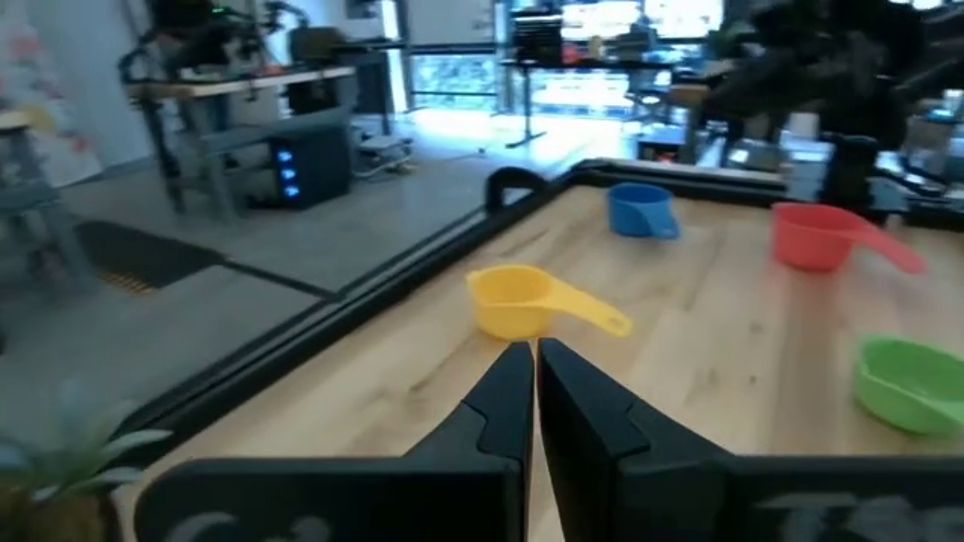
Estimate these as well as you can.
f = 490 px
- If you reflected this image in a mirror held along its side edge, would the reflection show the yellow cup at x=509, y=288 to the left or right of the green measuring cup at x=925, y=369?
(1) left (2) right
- 2
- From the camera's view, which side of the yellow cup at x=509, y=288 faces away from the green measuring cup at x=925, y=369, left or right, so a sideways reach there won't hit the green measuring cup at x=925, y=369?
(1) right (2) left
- 2
